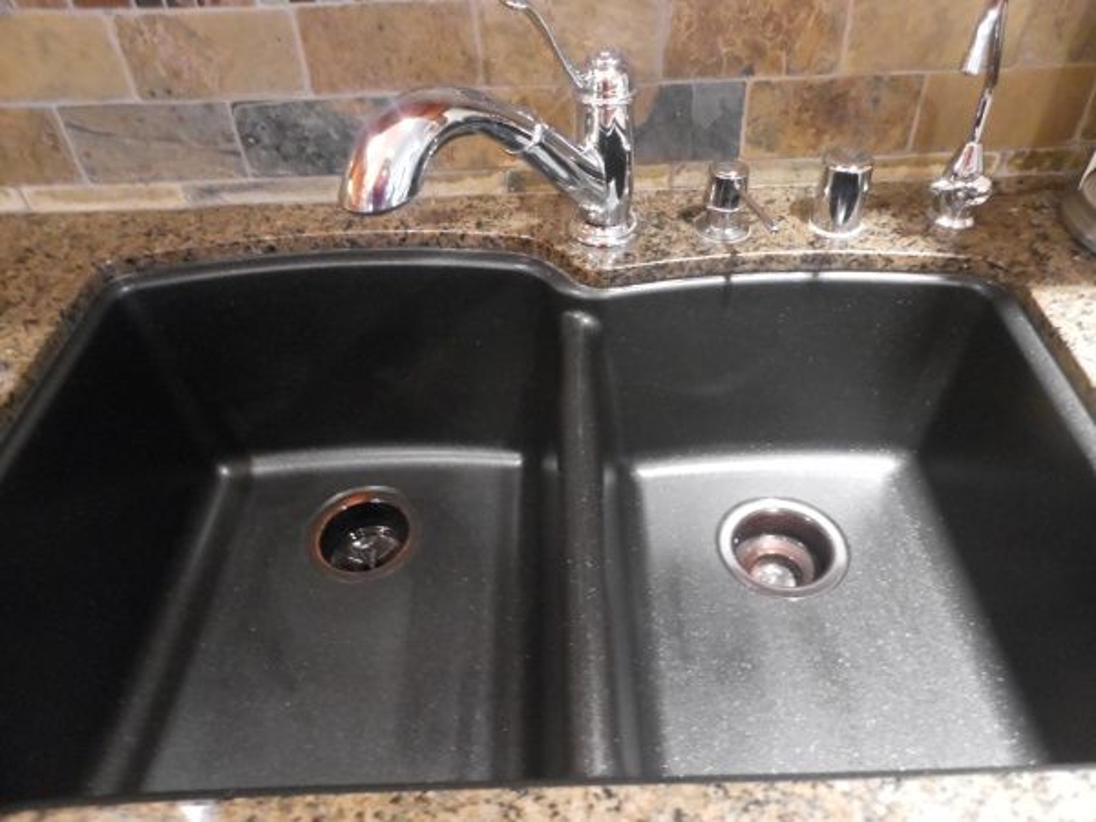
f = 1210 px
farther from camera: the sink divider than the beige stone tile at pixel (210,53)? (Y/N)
N
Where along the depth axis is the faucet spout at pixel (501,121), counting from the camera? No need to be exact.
Approx. 0.93 metres
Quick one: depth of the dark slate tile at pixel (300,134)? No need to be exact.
Approx. 1.11 metres
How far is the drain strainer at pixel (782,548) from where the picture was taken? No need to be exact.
Approx. 1.09 metres
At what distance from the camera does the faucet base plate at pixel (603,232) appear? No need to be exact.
Approx. 1.08 metres
